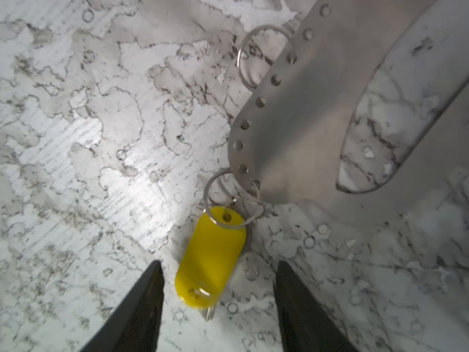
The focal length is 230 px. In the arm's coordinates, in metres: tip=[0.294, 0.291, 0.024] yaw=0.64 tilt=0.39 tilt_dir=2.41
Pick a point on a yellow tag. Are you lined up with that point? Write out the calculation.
Yellow tag: pixel (209, 256)
Where the gripper would land: (218, 269)
Gap right in the picture ≈ -0.004 m
Gap up in the picture ≈ 0.006 m
Picture right, in the arm's axes = (cos(yaw), sin(yaw)) = (cos(0.64), sin(0.64)) = (0.802, 0.597)
Picture up, in the arm's axes = (-sin(yaw), cos(yaw)) = (-0.597, 0.802)
Move = gap right × picture right + gap up × picture up = -0.004 × (0.802, 0.597) + 0.006 × (-0.597, 0.802) = (-0.007, 0.002) m
New position = tip + move = (0.294, 0.291) + (-0.007, 0.002) = (0.287, 0.293) m
Distance to move = √((-0.007)² + 0.002²) = 0.007 m
Lined up (within 0.02 m)? 0.007 < 0.02, so yes
